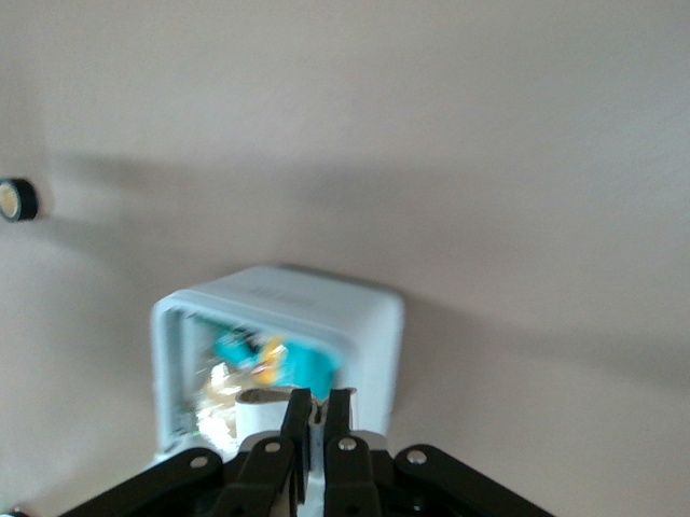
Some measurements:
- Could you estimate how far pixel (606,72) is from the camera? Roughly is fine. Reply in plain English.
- Pixel (606,72) sits 26cm from the camera.
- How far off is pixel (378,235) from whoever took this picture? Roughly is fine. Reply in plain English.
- The z-distance from the camera to pixel (378,235) is 34cm.
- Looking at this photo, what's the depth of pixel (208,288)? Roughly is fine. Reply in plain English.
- Pixel (208,288) is at a depth of 28cm.
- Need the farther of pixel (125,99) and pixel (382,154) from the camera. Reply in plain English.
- When pixel (125,99) and pixel (382,154) are compared by camera distance, the farther is pixel (125,99).
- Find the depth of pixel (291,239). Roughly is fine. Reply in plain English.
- From the viewpoint of this photo, pixel (291,239) is 37cm away.
